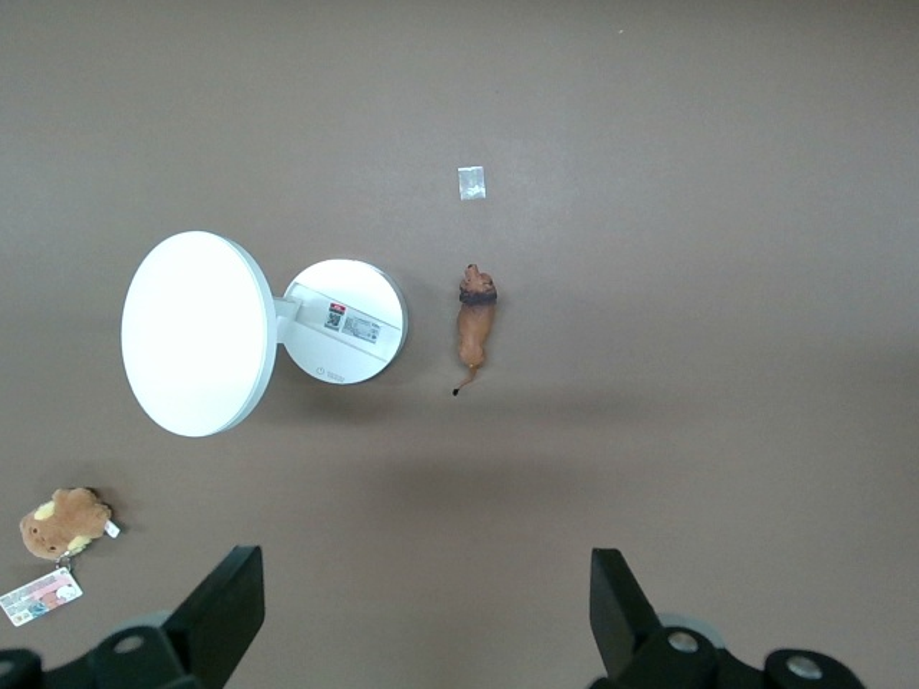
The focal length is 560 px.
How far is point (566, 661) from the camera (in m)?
0.59
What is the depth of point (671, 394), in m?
0.55
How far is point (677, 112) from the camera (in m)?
0.51
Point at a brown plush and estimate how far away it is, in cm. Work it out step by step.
Position in the image: (65, 524)
Opposite edges: (46, 502), (84, 547)
Span in the image = sqrt((84 - 46)^2 + (547 - 502)^2) = 59 px
True span ≈ 5.9 cm
Distance = focal length * true span / span in the image = 560 * 5.9 / 59 = 56.0 cm
